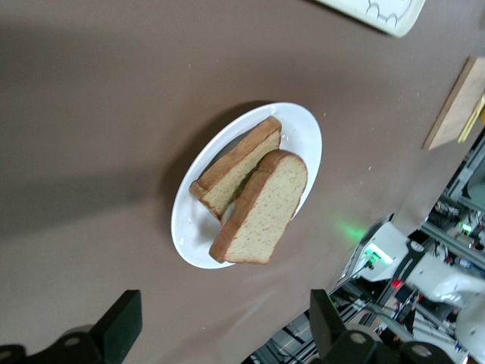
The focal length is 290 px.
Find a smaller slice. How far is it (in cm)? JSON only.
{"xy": [267, 204], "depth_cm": 32.7}
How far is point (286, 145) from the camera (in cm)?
36.0
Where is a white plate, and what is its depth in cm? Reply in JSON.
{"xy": [195, 227], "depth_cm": 32.3}
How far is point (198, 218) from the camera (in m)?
0.321
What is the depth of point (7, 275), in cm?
23.6
